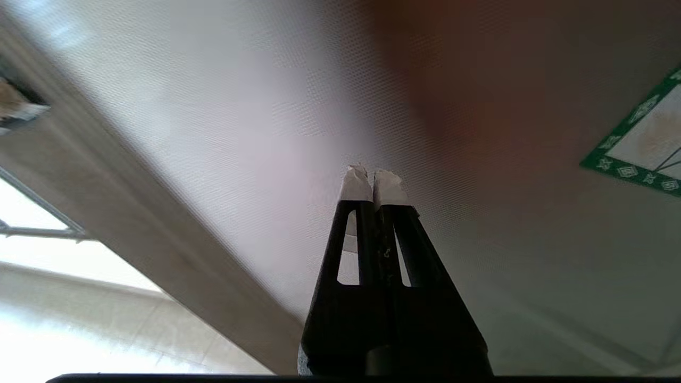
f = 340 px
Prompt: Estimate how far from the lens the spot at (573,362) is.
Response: I'd estimate 682 mm.

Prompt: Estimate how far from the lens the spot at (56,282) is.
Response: I'd estimate 2737 mm.

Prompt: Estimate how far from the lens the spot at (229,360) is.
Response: I'd estimate 1667 mm.

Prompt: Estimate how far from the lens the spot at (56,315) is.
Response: I'd estimate 2489 mm.

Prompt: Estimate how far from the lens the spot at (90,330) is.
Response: I'd estimate 2218 mm.

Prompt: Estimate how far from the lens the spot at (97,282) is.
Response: I'd estimate 2533 mm.

